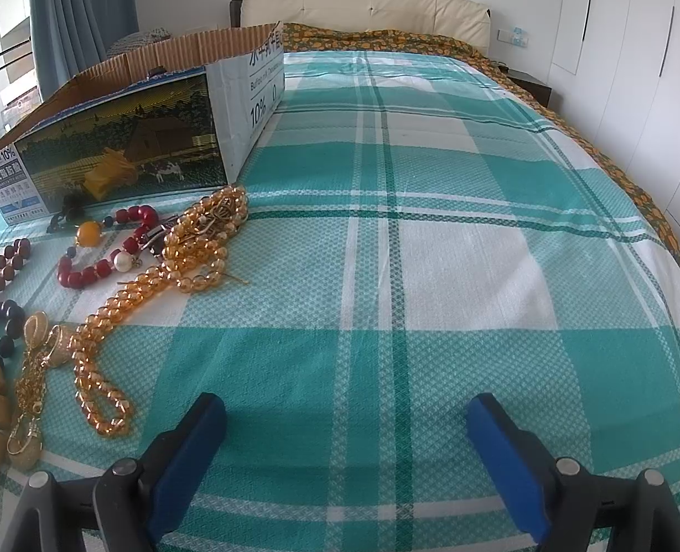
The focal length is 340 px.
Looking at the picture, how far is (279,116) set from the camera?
307mm

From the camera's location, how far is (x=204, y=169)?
7.95 inches

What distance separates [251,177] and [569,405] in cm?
22.7

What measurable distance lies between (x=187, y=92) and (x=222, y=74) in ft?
0.07

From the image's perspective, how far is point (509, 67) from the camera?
202.8cm

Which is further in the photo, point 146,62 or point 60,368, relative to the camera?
point 146,62

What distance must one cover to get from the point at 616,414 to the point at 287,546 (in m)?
0.14

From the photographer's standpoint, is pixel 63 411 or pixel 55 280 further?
pixel 55 280

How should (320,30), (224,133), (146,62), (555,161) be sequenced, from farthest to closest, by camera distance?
(320,30) → (146,62) → (555,161) → (224,133)

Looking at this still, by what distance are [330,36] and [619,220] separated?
2.08 m

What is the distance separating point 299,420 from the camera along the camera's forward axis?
0.362ft

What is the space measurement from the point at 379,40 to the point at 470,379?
2174 millimetres

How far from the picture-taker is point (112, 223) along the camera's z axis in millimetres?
194

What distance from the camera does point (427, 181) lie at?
0.22m

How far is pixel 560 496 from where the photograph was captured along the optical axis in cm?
5.2

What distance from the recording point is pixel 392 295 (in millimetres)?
149

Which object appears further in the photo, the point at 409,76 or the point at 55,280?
the point at 409,76

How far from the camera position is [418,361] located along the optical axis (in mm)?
126

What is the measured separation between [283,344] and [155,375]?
56mm

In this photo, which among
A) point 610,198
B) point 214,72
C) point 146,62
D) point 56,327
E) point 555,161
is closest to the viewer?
point 56,327

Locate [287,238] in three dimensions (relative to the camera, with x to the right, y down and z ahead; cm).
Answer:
(-2.8, -2.0, 17.8)

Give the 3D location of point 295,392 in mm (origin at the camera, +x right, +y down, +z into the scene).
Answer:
(-16, 42, 118)

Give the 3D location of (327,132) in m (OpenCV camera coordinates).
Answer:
(-0.011, -0.123, 0.273)
